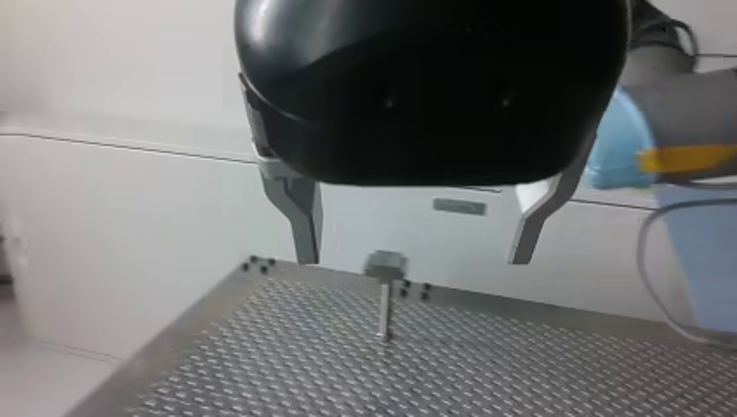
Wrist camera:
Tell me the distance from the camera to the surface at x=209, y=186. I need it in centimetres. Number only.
134

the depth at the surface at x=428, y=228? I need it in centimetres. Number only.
121

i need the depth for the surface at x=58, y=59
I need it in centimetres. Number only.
157

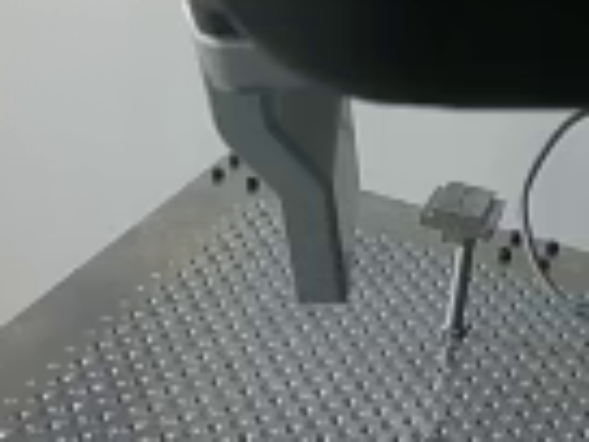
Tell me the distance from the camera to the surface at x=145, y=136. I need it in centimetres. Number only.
172

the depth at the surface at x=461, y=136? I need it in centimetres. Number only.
150

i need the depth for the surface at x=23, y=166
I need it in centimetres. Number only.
183

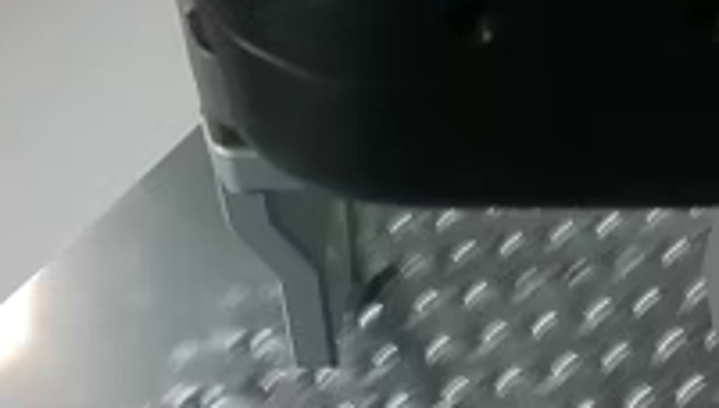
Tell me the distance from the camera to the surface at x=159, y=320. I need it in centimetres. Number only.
28

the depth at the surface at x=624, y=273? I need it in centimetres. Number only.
29

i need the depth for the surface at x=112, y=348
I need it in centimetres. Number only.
28

